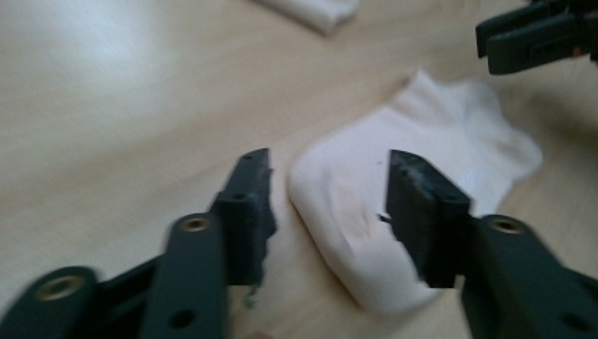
From where this photo was taken, how far away is the spot at (294, 109)? Answer: 161 mm.
Farther one, the spot at (158, 209) or the spot at (41, 304)? Answer: The spot at (158, 209).
When you look at this photo, can you tell me which of the two, the spot at (581, 269) or the spot at (21, 211), is positioned farther away from the camera that took it? Answer: The spot at (581, 269).
So how far is the spot at (177, 167) from the spot at (294, 109)? Answer: 68 mm.
What's the additional depth of the spot at (177, 167) compared with the spot at (51, 209)? Answer: 22 mm.
how far away is the spot at (41, 304) from the spot at (581, 269) Answer: 217 mm.
